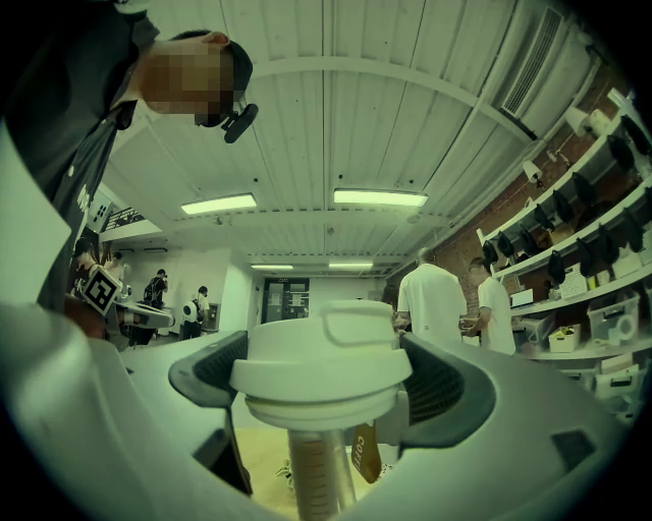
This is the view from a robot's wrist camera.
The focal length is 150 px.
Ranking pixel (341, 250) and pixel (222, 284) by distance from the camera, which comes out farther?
Pixel (341, 250).

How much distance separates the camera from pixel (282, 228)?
3.19 m.

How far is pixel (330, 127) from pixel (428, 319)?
1.96 m.

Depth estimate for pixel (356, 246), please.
4.05 m.

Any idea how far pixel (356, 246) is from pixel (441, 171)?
2.69 m.

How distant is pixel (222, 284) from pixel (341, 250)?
3.26 m.

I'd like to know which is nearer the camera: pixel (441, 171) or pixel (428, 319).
Pixel (428, 319).

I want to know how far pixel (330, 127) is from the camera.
1.33 m.

